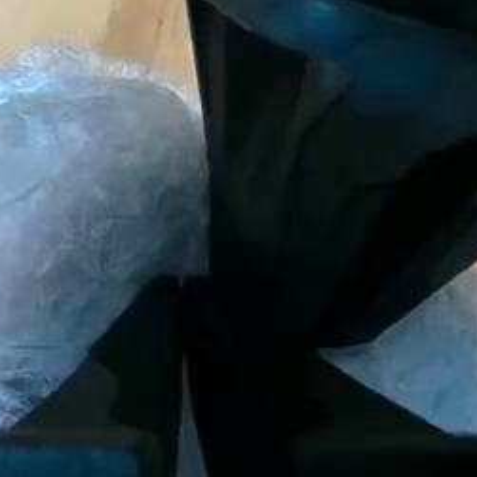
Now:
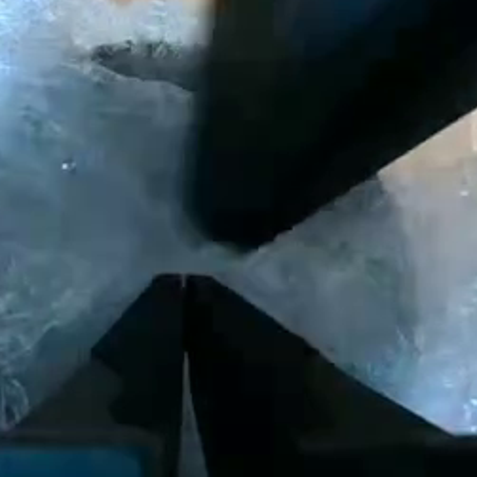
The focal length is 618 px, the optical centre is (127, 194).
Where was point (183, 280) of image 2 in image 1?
on the gripper
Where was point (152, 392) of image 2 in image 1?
on the gripper
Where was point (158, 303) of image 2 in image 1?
on the gripper
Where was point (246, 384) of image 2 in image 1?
on the gripper
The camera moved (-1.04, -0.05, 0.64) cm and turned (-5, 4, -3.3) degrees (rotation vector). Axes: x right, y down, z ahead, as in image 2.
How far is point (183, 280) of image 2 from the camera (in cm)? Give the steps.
In image 1: it moves with the camera, so can't triangulate
Depth by eye ≈ 10.4 cm
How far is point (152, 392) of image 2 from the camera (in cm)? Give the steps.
In image 1: it moves with the camera, so can't triangulate
Depth by eye ≈ 6.5 cm
